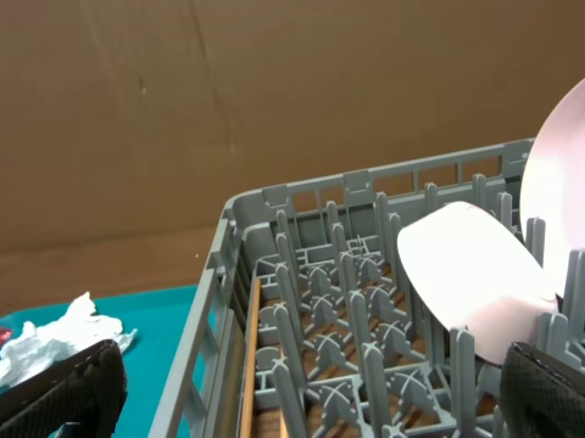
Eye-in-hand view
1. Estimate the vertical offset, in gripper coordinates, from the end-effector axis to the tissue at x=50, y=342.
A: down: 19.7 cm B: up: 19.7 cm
A
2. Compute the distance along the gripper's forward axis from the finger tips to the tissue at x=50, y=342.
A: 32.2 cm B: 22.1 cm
B
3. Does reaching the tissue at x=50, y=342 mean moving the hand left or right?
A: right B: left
B
